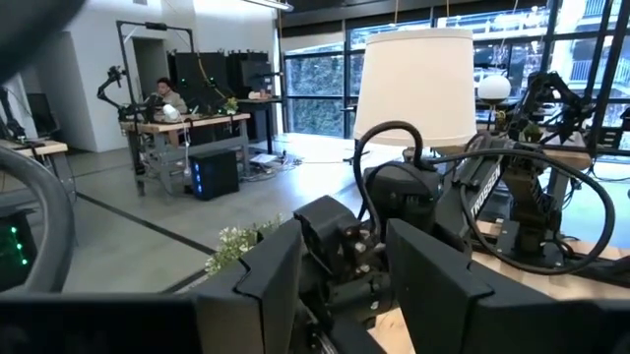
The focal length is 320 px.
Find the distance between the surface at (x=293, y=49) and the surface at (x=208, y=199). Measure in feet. 8.6
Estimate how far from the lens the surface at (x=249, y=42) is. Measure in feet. 15.8
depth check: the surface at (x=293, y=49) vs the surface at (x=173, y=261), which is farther surface at (x=293, y=49)
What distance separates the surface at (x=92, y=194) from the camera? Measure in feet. 12.4
